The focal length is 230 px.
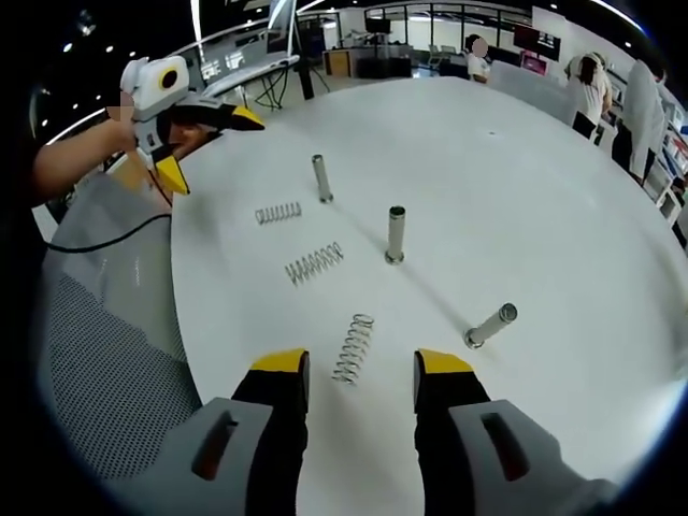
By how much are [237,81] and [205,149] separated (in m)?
0.19

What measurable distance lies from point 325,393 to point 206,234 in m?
0.23

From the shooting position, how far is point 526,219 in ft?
0.70

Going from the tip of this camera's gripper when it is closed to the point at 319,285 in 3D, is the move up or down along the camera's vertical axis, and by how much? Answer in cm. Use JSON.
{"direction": "up", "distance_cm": 3.5}

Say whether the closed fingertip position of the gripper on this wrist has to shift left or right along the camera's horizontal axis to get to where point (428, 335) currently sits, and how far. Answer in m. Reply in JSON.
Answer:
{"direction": "right", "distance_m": 0.051}

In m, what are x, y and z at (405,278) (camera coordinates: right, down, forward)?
(0.043, 0.021, 0.185)

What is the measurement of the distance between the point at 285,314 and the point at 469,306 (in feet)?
0.49

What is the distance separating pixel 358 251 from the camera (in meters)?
0.21

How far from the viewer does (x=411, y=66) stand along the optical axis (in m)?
3.31

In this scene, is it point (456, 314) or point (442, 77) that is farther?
point (442, 77)

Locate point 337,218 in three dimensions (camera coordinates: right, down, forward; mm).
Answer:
(-17, -37, 236)

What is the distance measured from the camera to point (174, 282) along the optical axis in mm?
206

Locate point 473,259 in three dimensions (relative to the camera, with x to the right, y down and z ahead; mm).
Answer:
(110, 5, 189)

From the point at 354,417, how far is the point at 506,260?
0.19 m

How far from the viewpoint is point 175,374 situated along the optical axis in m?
0.15

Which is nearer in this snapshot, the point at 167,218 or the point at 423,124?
the point at 167,218

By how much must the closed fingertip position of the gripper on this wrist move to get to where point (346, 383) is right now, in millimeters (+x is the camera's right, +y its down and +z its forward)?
(-9, 28, 14)

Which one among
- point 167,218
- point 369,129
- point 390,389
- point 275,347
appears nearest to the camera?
point 390,389

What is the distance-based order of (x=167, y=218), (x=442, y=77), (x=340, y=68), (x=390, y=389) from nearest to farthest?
(x=390, y=389), (x=167, y=218), (x=442, y=77), (x=340, y=68)

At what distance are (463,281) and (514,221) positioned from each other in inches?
4.47

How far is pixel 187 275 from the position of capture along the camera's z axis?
8.25 inches

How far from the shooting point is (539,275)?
16.9 cm

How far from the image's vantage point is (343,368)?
0.481 ft

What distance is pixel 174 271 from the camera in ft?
0.71

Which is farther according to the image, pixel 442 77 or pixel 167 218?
pixel 442 77

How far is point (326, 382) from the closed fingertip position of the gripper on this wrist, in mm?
40

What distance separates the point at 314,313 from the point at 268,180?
0.717 ft
